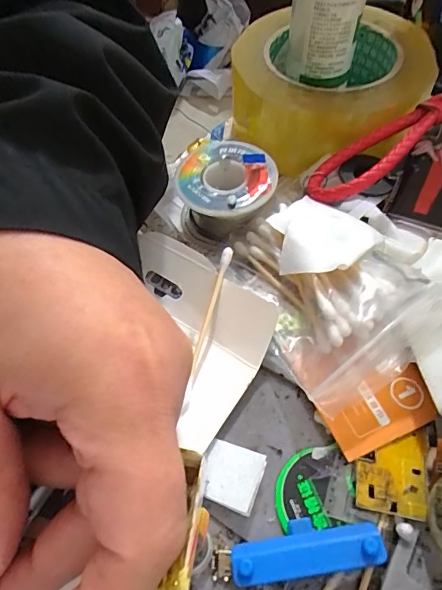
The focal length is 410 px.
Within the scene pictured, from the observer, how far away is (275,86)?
0.797ft

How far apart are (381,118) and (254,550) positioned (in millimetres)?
216

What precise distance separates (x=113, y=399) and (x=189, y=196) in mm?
138

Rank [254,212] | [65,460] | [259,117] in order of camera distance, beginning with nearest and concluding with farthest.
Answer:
[65,460] → [254,212] → [259,117]

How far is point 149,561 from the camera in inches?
3.78

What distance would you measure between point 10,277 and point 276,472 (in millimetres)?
120

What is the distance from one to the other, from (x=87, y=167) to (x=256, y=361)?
0.103m

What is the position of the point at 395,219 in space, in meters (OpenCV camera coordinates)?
(0.090, -0.039, 0.213)

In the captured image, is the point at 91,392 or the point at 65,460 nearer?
the point at 91,392

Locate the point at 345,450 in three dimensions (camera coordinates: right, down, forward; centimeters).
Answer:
(4.8, 6.0, 15.8)

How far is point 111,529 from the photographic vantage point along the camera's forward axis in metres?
0.096

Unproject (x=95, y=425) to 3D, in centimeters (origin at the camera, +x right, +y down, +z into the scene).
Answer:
(-3.0, 3.1, 9.7)

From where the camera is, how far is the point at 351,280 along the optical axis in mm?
175

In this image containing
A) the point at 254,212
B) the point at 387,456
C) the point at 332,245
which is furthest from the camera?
the point at 254,212

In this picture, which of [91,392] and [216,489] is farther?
[216,489]

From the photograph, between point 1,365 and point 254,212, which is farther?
point 254,212

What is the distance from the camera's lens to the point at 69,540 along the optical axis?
0.400 ft

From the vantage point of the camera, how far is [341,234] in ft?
0.620

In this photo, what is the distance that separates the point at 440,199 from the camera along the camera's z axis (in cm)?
21.2

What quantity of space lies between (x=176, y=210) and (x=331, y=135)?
100 millimetres

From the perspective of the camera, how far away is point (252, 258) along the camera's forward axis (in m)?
0.210

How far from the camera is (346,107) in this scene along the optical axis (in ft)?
0.745
